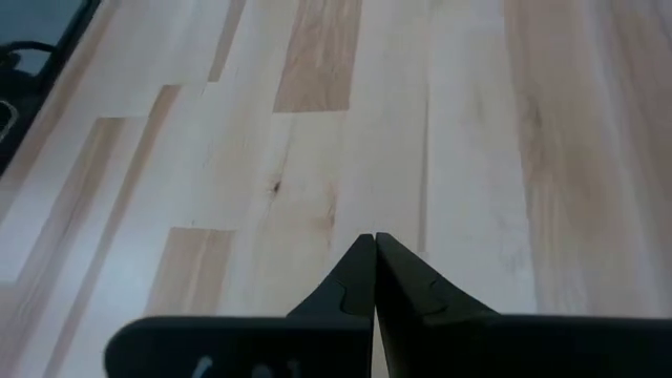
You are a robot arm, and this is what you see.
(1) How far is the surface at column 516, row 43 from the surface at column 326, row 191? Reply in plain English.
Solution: From the surface at column 516, row 43 to the surface at column 326, row 191 it is 0.136m.
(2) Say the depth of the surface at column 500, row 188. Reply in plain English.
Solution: Relative to the camera, the surface at column 500, row 188 sits at a depth of 0.156m.
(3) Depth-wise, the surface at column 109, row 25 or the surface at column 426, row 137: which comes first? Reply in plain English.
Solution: Depth-wise, of the surface at column 109, row 25 and the surface at column 426, row 137, the nearer is the surface at column 426, row 137.
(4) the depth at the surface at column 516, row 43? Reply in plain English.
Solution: Looking through the camera, the surface at column 516, row 43 is about 0.190m away.
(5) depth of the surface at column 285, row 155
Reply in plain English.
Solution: The surface at column 285, row 155 has a depth from the camera of 0.189m.
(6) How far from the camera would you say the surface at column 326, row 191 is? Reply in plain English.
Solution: From the viewpoint of this photo, the surface at column 326, row 191 is 0.174m away.
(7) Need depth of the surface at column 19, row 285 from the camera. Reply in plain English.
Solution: The surface at column 19, row 285 appears at a camera distance of 0.187m.
